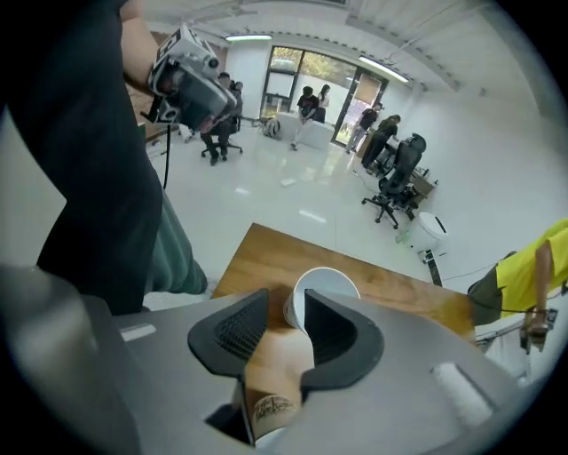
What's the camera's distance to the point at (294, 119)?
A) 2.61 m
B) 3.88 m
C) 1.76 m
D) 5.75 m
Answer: A)
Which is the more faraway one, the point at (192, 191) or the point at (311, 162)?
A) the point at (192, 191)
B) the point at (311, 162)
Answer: B)
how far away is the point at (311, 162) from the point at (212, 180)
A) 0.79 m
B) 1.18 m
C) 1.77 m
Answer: C)
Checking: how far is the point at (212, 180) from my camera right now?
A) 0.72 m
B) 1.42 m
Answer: B)
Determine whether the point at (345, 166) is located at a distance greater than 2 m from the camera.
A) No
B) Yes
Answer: B)
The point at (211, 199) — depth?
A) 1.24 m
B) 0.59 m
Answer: A)
